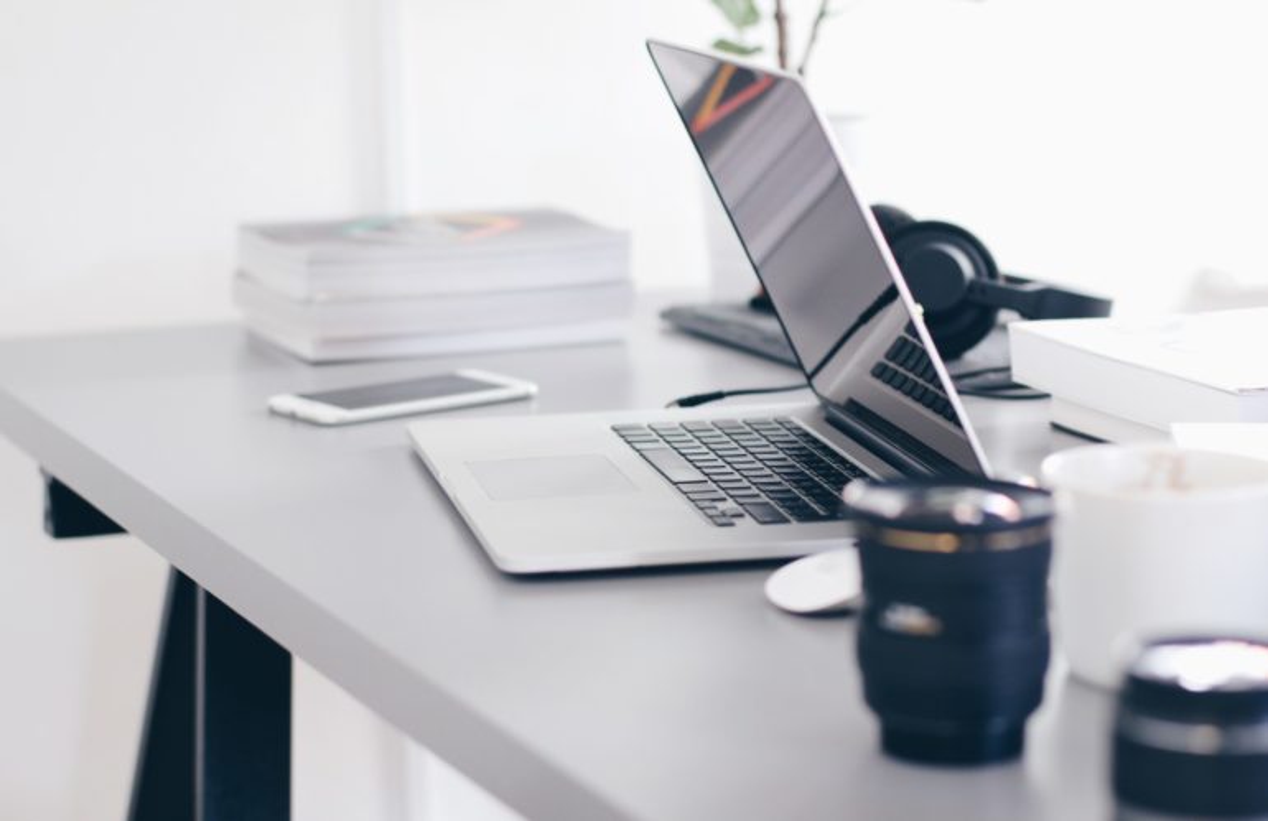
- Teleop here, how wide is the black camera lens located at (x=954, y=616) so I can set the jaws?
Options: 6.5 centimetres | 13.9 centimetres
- 6.5 centimetres
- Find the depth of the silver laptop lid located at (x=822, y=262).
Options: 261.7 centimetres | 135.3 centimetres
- 135.3 centimetres
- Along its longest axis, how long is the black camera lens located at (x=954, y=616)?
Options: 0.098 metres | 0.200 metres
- 0.098 metres
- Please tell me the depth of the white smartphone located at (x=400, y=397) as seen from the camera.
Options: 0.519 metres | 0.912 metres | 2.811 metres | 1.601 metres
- 1.601 metres
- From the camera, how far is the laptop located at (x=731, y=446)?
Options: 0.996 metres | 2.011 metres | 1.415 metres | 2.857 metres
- 1.415 metres
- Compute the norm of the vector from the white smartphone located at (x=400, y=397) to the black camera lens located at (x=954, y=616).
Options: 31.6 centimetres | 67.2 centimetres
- 67.2 centimetres
